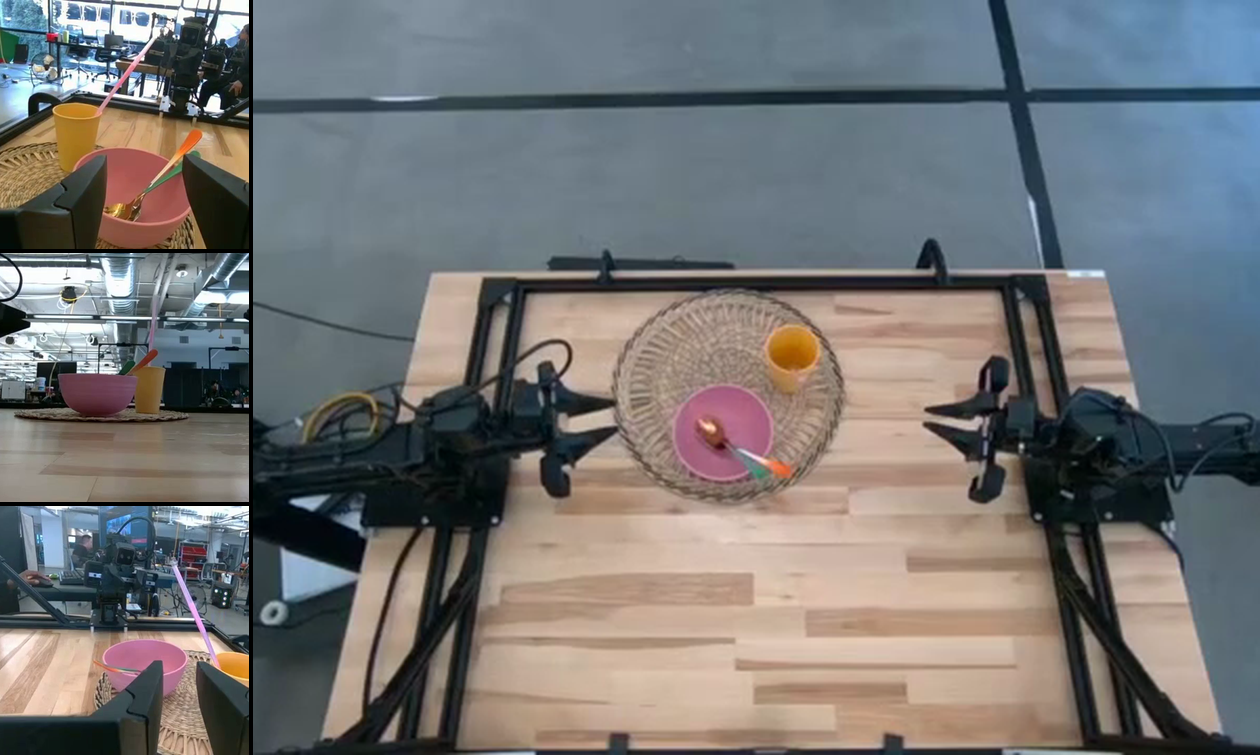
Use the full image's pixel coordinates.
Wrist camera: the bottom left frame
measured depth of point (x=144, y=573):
57.5 centimetres
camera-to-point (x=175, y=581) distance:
125.9 centimetres
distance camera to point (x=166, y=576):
122.6 centimetres
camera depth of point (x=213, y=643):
68.8 centimetres
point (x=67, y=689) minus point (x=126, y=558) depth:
-12.9 centimetres
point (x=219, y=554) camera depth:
517.4 centimetres
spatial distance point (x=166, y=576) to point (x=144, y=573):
69.2 centimetres
